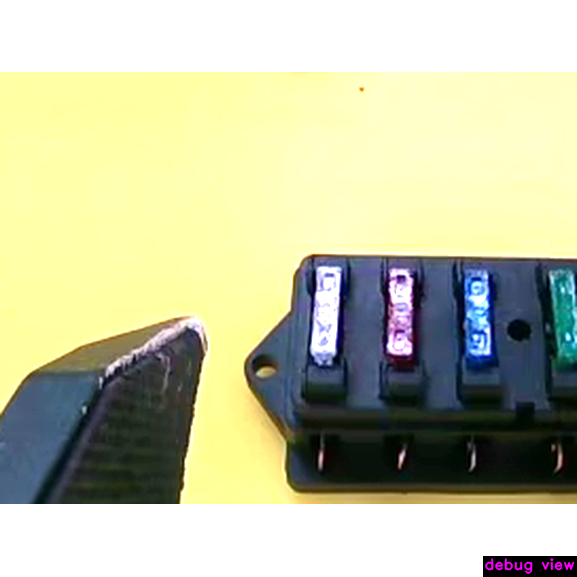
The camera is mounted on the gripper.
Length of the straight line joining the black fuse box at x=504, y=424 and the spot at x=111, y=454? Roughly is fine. approximately 10 cm
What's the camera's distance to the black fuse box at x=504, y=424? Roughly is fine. approximately 16 cm
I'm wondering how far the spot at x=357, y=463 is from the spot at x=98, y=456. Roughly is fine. approximately 11 cm
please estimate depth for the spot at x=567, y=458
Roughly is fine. approximately 17 cm
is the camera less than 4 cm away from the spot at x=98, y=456 no
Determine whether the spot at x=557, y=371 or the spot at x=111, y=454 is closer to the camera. the spot at x=111, y=454
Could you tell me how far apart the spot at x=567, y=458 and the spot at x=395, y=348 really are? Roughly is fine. approximately 5 cm
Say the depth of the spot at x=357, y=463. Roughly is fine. approximately 17 cm
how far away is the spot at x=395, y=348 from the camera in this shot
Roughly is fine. approximately 16 cm
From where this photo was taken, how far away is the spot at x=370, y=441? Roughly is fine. approximately 17 cm
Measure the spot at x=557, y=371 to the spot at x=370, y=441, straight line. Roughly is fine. approximately 4 cm
